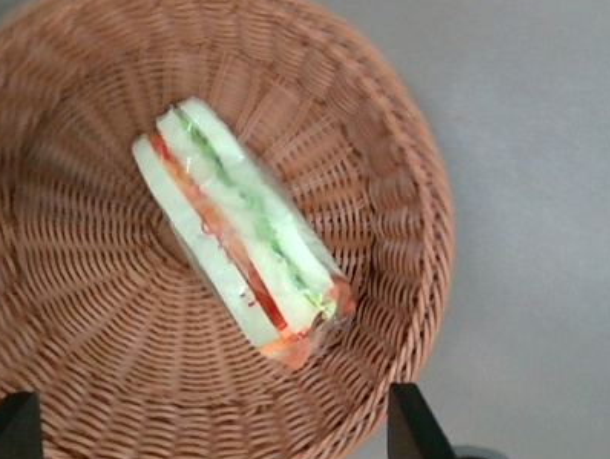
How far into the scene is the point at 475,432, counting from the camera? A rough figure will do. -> 40 centimeters
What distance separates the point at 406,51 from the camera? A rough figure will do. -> 35 centimeters
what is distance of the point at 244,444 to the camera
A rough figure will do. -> 35 centimeters
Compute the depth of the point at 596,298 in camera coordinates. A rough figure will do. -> 38 centimeters
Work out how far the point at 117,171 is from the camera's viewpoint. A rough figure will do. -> 35 centimeters
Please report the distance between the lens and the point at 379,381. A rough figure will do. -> 33 centimeters
